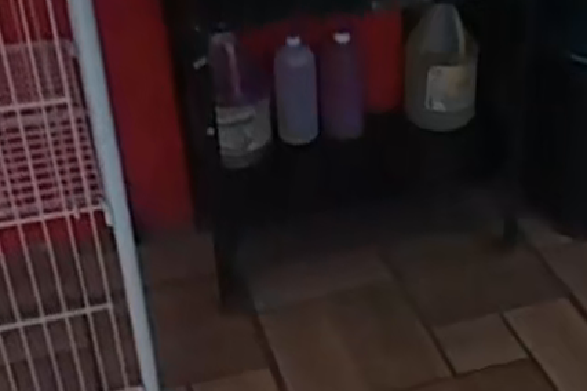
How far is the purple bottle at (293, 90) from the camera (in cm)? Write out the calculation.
Edge pixels: (293, 35), (298, 145)
True size ~ 20.9 cm
Size in pixels = sqrt((298 - 293)**2 + (145 - 35)**2) = 110 px
Focal length ~ 1000 px
Distance from the camera = focal length * true size / size in pixels = 1000 * 20.9 / 110 = 190.0 cm
